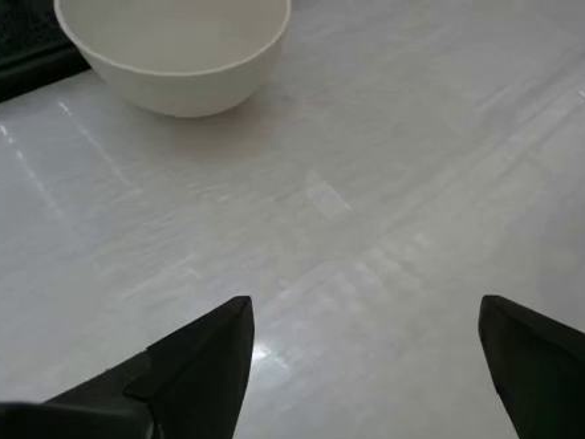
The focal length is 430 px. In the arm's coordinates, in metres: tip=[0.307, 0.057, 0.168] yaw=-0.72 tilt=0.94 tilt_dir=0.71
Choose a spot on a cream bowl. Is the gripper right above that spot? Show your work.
Cream bowl: pixel (175, 51)
Going straight down, the gripper lands at: (291, 428)
Gap right in the picture ≈ -0.108 m
Gap up in the picture ≈ 0.261 m
Picture right, in the arm's axes = (cos(yaw), sin(yaw)) = (cos(-0.72), sin(-0.72)) = (0.752, -0.659)
Picture up, in the arm's axes = (-sin(yaw), cos(yaw)) = (0.659, 0.752)
Move = gap right · picture right + gap up · picture up = -0.108 · (0.752, -0.659) + 0.261 · (0.659, 0.752) = (0.091, 0.267) m
New position = tip + move = (0.307, 0.057) + (0.091, 0.267) = (0.398, 0.324) m
Length of the move = √(0.091² + 0.267²) = 0.282 m
Lined up (within 0.02 m)? 0.282 ≥ 0.02, so no
